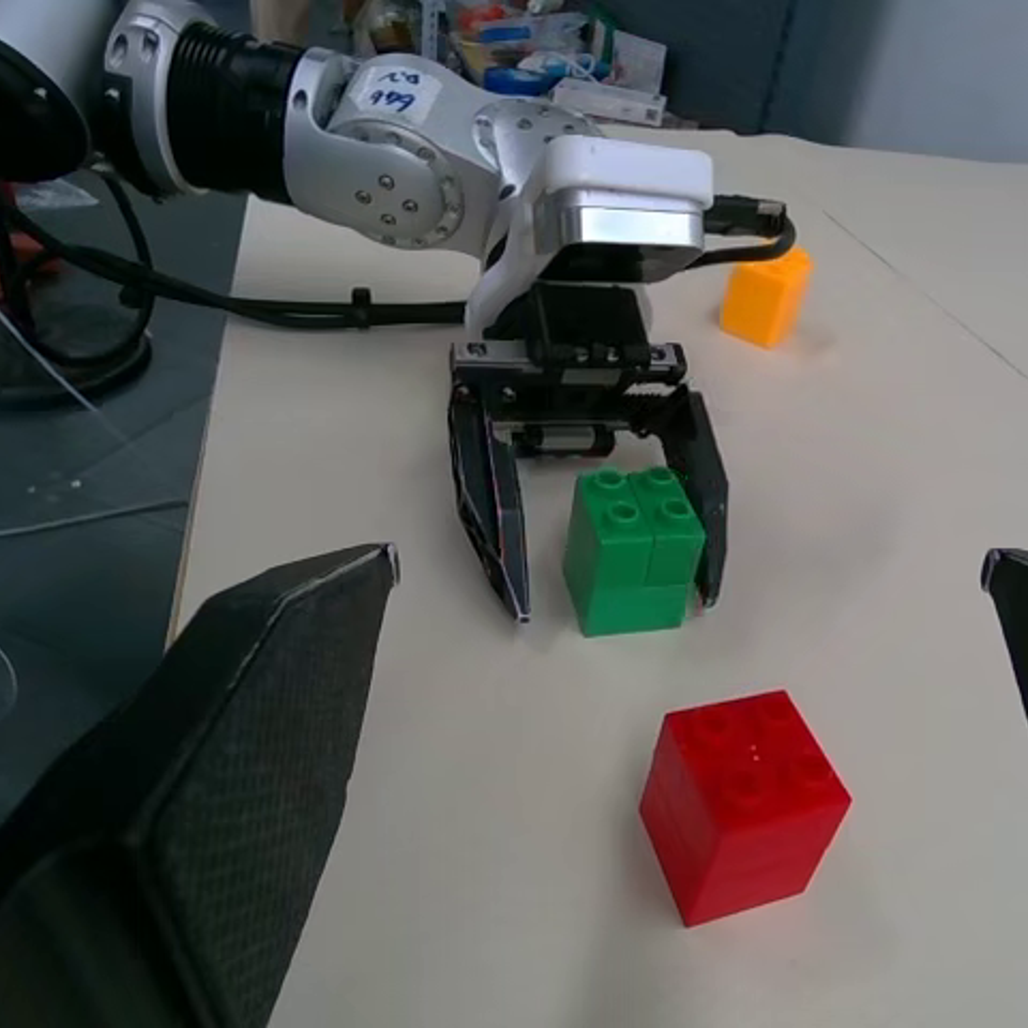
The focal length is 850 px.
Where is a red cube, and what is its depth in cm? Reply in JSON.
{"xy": [744, 802], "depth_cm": 17.2}
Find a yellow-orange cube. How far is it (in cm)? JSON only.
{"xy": [767, 290], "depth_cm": 40.5}
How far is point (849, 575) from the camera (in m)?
0.293
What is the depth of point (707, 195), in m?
0.228
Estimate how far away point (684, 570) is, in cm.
24.4
